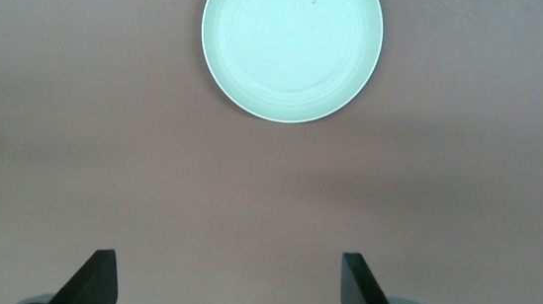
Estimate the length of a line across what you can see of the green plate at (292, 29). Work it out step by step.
Real size ≈ 22.6 cm
Edges: (202, 30), (383, 30)
Size in the image = 383 − 202 = 181 px
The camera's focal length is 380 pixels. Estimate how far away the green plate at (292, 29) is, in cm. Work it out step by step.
Depth = focal length × real size / size in the image = 380 × 22.6 / 181 = 47.4 cm
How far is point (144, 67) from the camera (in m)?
0.512
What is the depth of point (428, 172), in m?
0.542
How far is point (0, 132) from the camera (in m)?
0.535
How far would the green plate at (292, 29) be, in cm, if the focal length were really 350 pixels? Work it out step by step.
Depth = focal length × real size / size in the image = 350 × 22.6 / 181 = 43.7 cm
